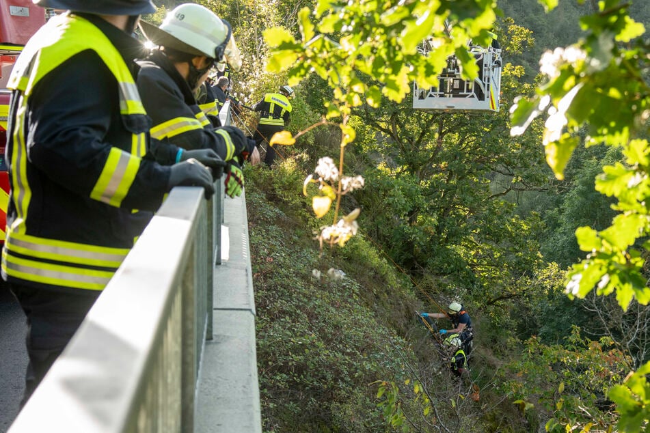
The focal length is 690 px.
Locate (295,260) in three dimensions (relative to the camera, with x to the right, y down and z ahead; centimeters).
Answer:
(-42, 63, 993)

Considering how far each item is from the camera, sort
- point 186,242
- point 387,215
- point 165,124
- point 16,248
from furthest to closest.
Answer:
point 387,215 → point 165,124 → point 16,248 → point 186,242

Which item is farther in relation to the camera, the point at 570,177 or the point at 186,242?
the point at 570,177

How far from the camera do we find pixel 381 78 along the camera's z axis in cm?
265

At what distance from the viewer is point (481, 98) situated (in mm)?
15805

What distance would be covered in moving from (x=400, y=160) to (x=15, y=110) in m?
21.5

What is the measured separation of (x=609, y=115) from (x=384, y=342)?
26.4 ft

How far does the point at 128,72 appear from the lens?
7.96ft

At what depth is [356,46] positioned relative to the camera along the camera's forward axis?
2.51 meters

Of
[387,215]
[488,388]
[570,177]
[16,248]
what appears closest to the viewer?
[16,248]

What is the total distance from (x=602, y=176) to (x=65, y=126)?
5.63 feet

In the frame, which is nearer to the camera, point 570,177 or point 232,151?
point 232,151

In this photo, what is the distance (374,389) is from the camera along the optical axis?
326 inches

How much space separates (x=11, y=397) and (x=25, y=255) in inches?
99.6

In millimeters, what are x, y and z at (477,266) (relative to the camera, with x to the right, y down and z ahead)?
(5059, 1667, 22938)

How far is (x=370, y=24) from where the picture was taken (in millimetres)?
2316

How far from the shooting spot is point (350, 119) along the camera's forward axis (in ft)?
75.0

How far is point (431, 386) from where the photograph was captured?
9.45m

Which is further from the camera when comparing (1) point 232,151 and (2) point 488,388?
(2) point 488,388

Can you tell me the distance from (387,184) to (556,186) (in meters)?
9.32

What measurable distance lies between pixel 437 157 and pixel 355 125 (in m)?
2.97

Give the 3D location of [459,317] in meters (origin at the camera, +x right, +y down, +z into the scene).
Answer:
(2.93, 2.21, 15.02)

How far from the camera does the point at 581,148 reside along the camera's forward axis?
115 ft
